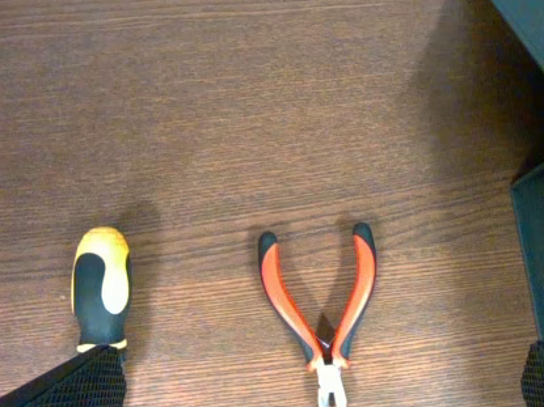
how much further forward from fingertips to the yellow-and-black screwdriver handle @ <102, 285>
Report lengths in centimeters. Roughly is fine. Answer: Around 11 cm to go.
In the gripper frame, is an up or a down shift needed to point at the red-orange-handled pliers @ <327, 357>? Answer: To aim directly at the red-orange-handled pliers @ <327, 357>, the end effector must shift, in its own frame, down.
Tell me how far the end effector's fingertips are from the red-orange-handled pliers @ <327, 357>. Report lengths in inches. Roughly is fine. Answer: It measures 6 in.
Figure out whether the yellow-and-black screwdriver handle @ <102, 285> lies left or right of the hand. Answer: Easy: left.
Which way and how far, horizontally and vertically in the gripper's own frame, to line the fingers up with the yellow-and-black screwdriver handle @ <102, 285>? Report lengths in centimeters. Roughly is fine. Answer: It's 12 cm to the left and 6 cm down in the gripper's frame.
